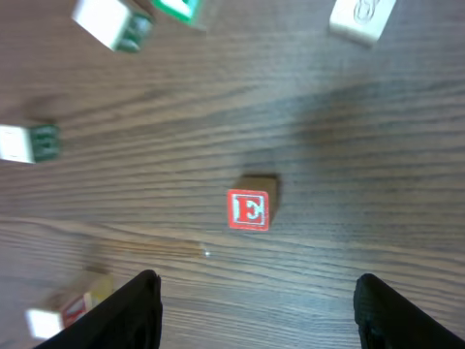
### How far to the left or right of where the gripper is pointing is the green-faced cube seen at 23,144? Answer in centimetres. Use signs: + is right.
-19.2

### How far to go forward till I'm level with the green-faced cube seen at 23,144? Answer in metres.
0.159

